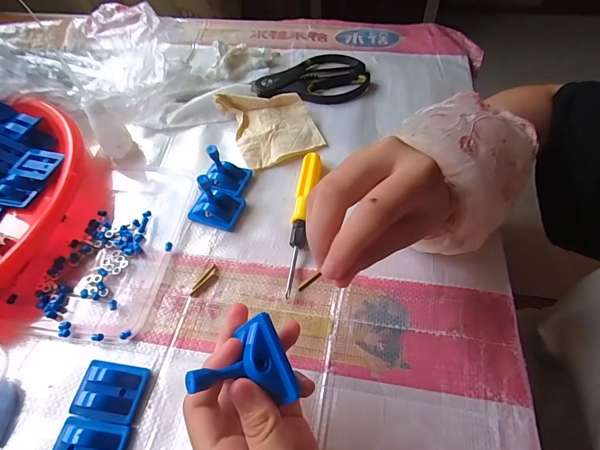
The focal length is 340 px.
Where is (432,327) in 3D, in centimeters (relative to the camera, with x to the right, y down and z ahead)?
(9.3, 7.2, 23.8)

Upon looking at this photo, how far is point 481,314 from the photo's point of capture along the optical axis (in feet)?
0.79

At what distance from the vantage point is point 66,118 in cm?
35.5

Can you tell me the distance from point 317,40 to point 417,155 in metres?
0.39

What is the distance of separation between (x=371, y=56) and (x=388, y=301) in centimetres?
33.6

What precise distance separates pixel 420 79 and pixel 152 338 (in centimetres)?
40.0

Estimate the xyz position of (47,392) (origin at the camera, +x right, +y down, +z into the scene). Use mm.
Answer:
(-174, 116, 233)

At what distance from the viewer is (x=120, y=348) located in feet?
0.81

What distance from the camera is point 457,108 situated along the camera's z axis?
0.800ft

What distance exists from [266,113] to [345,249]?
251 millimetres

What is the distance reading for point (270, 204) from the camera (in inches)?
12.36

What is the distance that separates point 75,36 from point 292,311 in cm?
47.6

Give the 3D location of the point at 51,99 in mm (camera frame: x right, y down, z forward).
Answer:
(-275, -138, 373)

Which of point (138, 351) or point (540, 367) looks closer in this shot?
point (138, 351)

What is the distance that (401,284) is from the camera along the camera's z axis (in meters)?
0.26

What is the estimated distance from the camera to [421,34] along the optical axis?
468 millimetres

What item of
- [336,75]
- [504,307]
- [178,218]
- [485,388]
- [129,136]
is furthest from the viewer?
[336,75]

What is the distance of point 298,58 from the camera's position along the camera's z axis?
0.46 metres

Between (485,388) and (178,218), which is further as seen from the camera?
(178,218)

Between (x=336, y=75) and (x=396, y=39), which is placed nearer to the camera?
(x=336, y=75)

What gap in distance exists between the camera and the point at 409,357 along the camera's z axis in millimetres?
230

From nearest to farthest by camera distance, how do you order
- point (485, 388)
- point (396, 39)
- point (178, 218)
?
point (485, 388) → point (178, 218) → point (396, 39)

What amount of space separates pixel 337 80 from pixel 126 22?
26.7cm
